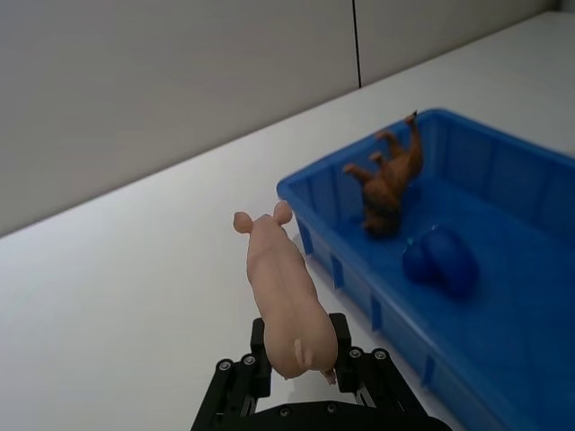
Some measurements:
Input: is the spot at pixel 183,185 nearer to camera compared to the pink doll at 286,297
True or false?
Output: False.
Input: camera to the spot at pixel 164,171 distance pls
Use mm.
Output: About 458 millimeters.
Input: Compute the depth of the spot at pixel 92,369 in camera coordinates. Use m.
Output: About 0.250 meters.
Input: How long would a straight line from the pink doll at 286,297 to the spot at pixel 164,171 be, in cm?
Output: About 35.4 centimeters.
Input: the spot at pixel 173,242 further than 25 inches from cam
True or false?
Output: False.
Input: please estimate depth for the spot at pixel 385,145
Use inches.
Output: About 11.9 inches.
